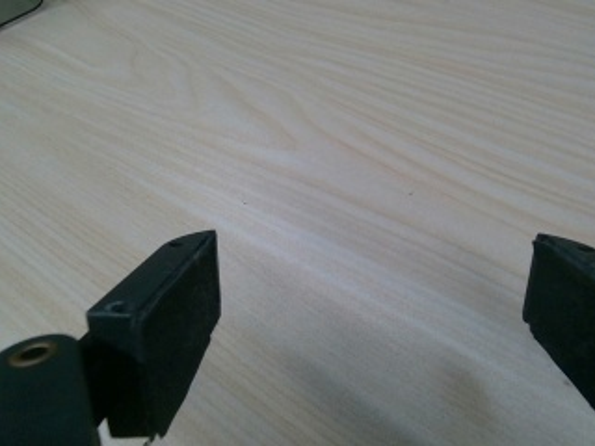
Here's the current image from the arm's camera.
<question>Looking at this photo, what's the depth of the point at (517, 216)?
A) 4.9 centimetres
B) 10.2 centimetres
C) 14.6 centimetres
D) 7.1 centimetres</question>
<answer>C)</answer>
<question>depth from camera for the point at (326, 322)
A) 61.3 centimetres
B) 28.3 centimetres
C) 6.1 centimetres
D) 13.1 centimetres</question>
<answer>D)</answer>
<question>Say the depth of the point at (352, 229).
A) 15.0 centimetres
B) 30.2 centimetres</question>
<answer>A)</answer>
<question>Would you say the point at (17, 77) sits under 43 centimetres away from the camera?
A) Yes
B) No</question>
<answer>A)</answer>
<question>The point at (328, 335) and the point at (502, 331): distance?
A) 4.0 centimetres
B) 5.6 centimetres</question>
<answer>B)</answer>
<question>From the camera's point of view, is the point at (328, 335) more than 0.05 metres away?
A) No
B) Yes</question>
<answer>B)</answer>
